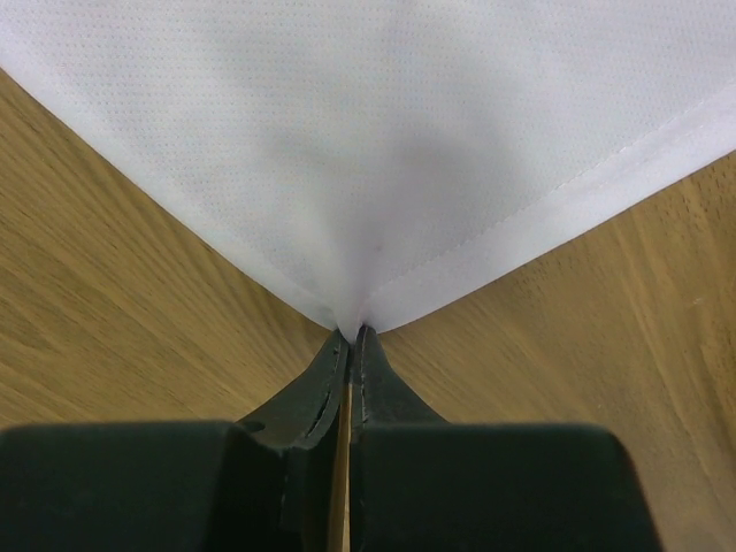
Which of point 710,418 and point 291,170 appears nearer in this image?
point 291,170

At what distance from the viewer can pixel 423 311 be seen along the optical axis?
0.147 m

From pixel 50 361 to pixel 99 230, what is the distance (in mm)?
57

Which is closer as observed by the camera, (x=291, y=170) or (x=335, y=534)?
(x=335, y=534)

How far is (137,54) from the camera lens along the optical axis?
0.328 feet

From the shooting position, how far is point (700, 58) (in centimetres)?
10.9

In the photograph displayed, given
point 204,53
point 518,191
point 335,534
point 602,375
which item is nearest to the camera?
point 335,534

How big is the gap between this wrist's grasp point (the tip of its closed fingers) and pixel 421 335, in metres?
0.023

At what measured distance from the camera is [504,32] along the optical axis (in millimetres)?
103

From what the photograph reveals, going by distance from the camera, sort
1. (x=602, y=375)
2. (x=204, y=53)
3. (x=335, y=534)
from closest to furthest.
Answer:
1. (x=335, y=534)
2. (x=204, y=53)
3. (x=602, y=375)

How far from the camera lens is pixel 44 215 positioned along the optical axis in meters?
0.120

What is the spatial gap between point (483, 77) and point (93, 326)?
134 mm

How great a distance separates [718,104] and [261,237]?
12.6 cm

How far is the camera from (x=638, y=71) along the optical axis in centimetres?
11.0

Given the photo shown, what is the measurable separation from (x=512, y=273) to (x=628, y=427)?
104mm

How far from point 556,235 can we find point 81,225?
0.440 feet

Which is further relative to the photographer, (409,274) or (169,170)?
(409,274)

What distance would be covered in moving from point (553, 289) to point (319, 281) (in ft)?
0.246

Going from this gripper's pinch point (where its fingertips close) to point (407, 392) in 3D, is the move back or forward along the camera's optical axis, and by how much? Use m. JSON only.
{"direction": "back", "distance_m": 0.057}

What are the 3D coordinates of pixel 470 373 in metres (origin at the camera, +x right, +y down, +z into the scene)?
(0.037, 0.034, 0.165)

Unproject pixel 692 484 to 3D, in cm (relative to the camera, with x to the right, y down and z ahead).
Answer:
(15.9, 10.1, 22.1)

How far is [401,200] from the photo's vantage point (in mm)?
125

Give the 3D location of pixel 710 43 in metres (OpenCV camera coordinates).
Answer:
(0.081, -0.057, 0.108)

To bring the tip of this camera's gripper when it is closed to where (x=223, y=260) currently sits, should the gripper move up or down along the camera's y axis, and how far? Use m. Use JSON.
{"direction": "up", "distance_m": 0.025}

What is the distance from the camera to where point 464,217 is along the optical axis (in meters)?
0.129

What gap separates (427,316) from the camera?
149 millimetres

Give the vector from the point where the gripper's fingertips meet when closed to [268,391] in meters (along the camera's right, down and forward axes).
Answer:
(-0.031, 0.021, 0.013)
